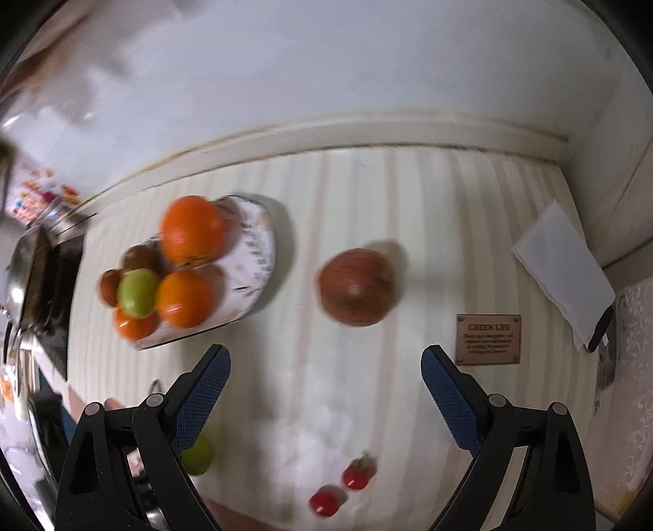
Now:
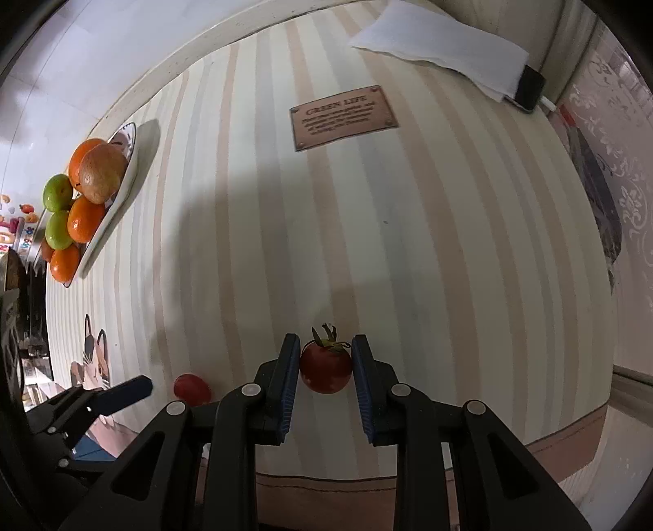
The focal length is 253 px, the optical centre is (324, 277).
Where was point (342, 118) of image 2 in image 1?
[491, 344]
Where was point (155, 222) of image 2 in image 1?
[295, 360]
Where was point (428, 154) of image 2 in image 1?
[525, 388]
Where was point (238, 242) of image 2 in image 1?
[393, 421]
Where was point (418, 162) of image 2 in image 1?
[519, 394]
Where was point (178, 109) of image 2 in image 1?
[321, 216]
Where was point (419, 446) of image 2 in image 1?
on the gripper
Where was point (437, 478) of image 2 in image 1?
on the gripper
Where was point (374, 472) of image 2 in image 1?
out of view
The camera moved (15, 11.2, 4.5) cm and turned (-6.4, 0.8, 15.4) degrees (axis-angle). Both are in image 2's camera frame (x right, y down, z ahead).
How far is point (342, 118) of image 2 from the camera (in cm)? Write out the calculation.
Match in image 1: (491, 344)
Lens distortion: too large to triangulate
Estimated depth ≈ 15.5 cm
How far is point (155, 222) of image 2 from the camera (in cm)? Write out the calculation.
Match in image 1: (295, 360)
Lens distortion: too large to triangulate
Estimated depth ≈ 19.8 cm
